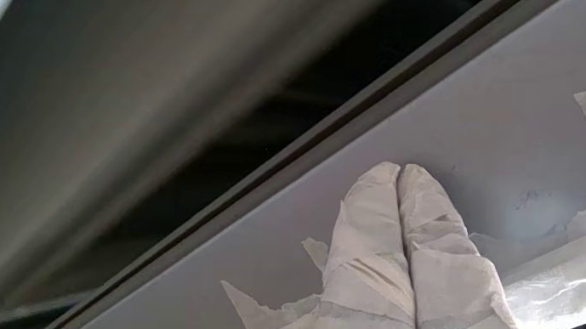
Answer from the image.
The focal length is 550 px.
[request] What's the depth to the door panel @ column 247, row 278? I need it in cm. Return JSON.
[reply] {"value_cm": 16.4}
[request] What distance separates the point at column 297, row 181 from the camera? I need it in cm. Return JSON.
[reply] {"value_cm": 15.0}
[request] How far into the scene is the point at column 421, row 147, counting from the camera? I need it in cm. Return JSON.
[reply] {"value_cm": 12.7}
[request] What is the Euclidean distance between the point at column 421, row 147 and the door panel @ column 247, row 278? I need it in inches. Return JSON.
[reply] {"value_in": 2.7}
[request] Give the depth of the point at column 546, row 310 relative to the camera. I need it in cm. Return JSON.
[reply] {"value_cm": 10.9}
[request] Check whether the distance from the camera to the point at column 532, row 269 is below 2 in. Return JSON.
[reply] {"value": false}
